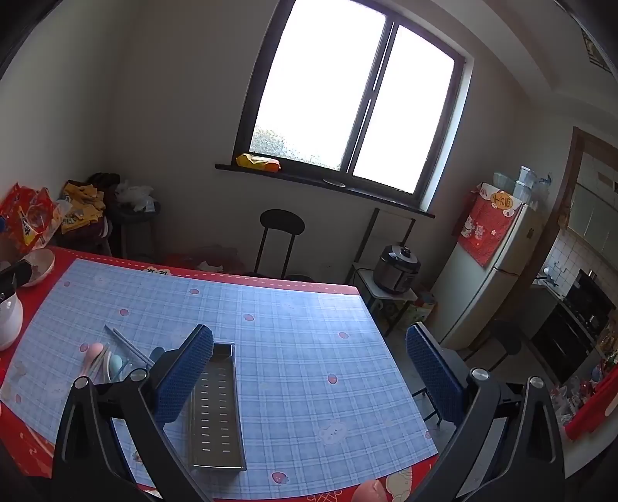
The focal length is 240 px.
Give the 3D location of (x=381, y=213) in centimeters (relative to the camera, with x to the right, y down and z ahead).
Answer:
(51.6, -29.9, 158.3)

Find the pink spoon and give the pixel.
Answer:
(95,353)

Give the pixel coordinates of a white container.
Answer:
(10, 317)

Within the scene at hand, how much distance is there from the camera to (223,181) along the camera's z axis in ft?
4.116

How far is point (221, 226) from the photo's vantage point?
1385 mm

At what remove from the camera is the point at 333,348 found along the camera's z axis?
1.978 feet

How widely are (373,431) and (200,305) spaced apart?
0.545 meters

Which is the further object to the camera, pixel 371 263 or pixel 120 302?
pixel 371 263

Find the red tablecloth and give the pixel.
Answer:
[31,436]

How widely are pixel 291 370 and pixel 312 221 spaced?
1113 mm

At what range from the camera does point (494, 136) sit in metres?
1.331

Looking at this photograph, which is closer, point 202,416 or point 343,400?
point 202,416

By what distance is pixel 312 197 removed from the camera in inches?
55.93

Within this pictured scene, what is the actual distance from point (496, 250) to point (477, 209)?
1.249ft

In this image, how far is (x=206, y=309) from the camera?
1.957 ft

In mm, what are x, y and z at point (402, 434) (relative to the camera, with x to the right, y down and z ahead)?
(220, 409, 401)

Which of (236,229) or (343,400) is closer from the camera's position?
(343,400)

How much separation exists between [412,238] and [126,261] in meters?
1.840

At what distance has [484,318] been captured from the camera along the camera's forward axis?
1.563 metres

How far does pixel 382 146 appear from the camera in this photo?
4.850ft
